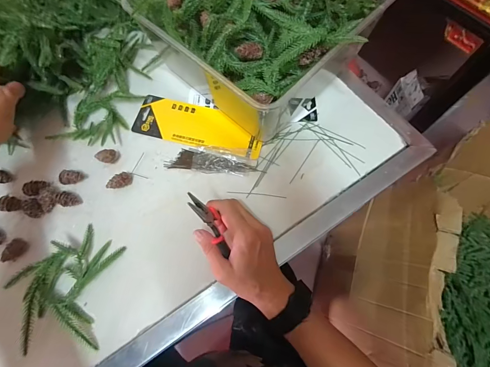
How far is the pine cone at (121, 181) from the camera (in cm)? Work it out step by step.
Endpoints: (105, 186), (133, 177)
True span ≈ 4.5 cm
Span in pixels = √((133 - 105)² + (186 - 177)²) = 29 px
Focal length ≈ 270 px
Distance from the camera = focal length · true span / span in pixels = 270 · 4.5 / 29 = 41.9 cm
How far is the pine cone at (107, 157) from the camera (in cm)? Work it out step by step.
Endpoints: (94, 155), (120, 155)
True span ≈ 4.1 cm
Span in pixels = 120 - 94 = 26 px
Distance from the camera = focal length · true span / span in pixels = 270 · 4.1 / 26 = 42.6 cm
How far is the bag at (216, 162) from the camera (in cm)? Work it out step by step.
Endpoints: (168, 161), (257, 171)
True span ≈ 14.0 cm
Span in pixels = √((257 - 168)² + (171 - 161)²) = 90 px
Distance from the camera = focal length · true span / span in pixels = 270 · 14.0 / 90 = 42.0 cm
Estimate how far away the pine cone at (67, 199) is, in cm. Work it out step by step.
Endpoints: (56, 200), (82, 200)
True span ≈ 4.0 cm
Span in pixels = 82 - 56 = 26 px
Distance from the camera = focal length · true span / span in pixels = 270 · 4.0 / 26 = 41.5 cm
